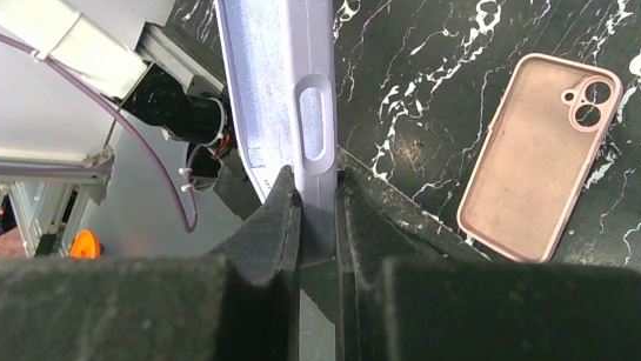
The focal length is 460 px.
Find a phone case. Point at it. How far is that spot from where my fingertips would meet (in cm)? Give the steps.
Where the fingertips would meet: at (321, 177), depth: about 14.9 cm
Phone case: at (552, 120), depth: about 34.3 cm
Forward = object depth - fingertip depth = 34.3 - 14.9 = 19.4 cm
Right of the fingertips: about 17.0 cm
Down from the fingertips: about -1.7 cm
Straight-line distance = sqrt(forward^2 + right^2 + down^2) = sqrt(19.4^2 + 17.0^2 + (-1.7)^2) = 25.9 cm
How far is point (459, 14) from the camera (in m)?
0.412
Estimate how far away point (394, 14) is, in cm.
46.0
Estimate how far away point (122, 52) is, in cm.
49.5
